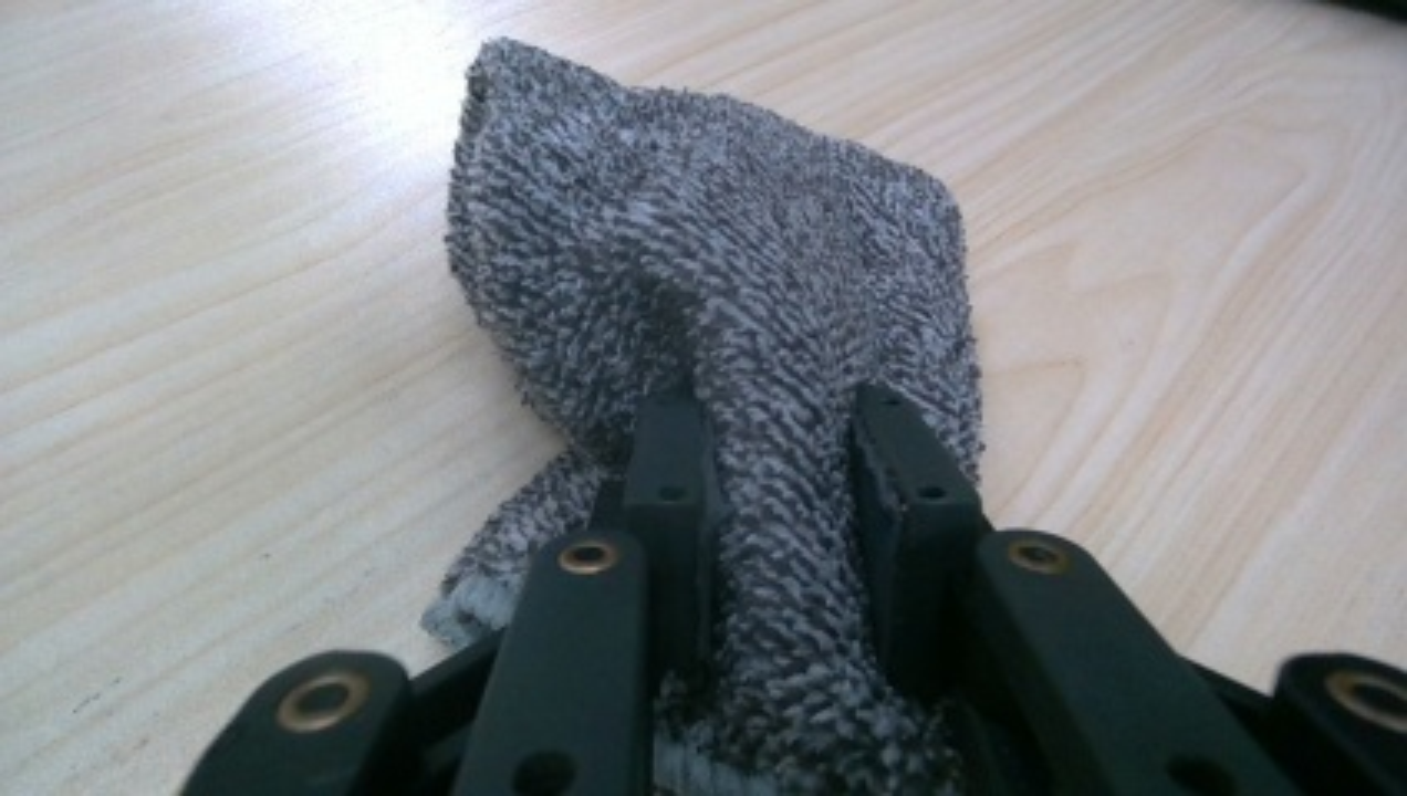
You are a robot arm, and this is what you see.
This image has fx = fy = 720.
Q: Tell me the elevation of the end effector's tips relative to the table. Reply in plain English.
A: To bring its tips level with the table, the hand must descend 0.026 metres.
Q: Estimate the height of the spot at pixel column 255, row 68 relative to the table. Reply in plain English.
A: The spot at pixel column 255, row 68 is 0.000 metres above the table.
